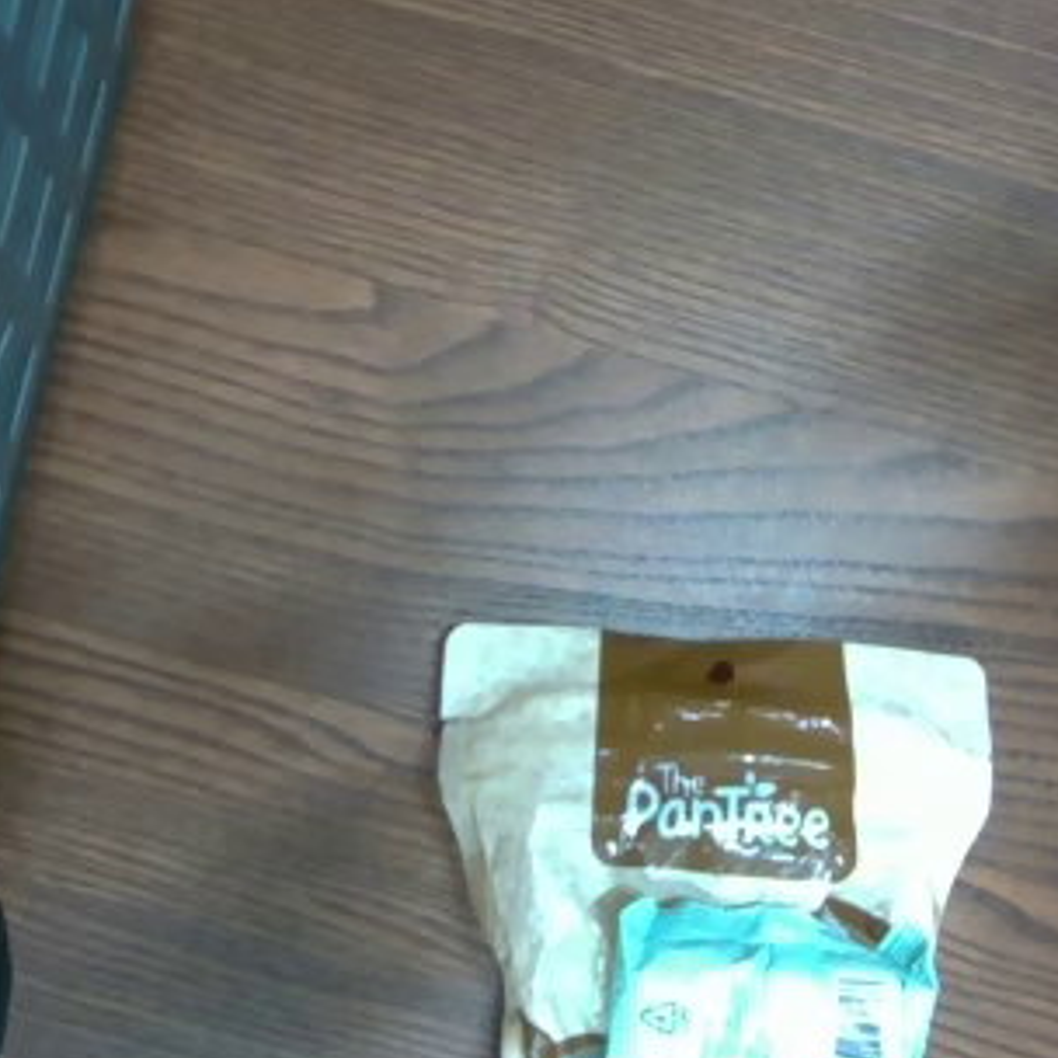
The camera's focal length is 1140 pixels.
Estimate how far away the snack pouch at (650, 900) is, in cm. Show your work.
Actual span ≈ 12.4 cm
Edges: (473, 893), (938, 912)
Apparent span = √((938 - 473)² + (912 - 893)²) = 465 px
Depth = focal length × actual span / apparent span = 1140 × 12.4 / 465 = 30.4 cm
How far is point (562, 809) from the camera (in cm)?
29.6
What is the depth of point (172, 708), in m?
0.326
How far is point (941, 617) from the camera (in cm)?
34.2
